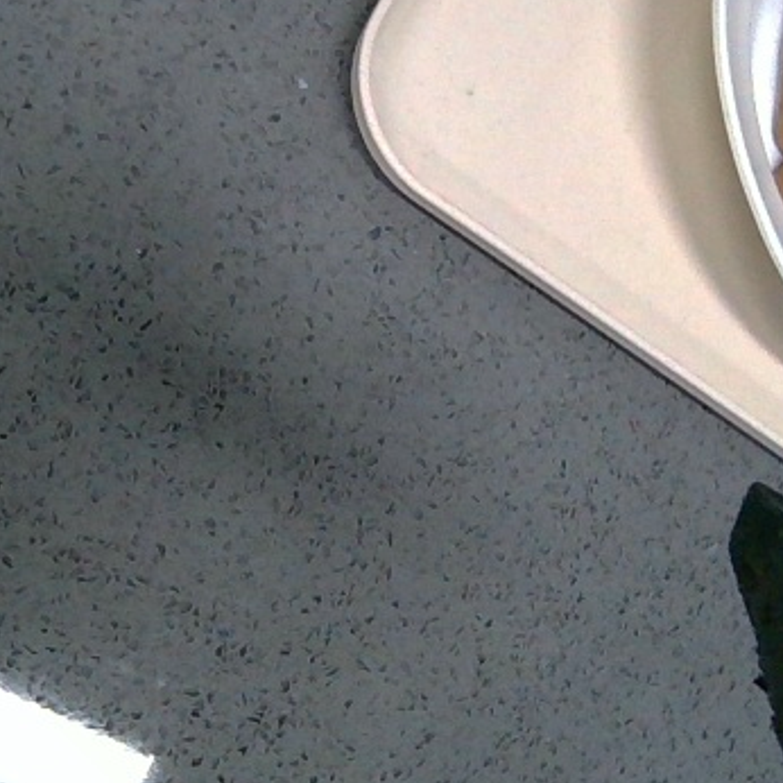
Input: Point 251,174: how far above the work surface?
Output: 0.000 m
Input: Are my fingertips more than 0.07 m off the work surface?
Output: Yes
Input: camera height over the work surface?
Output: 0.206 m
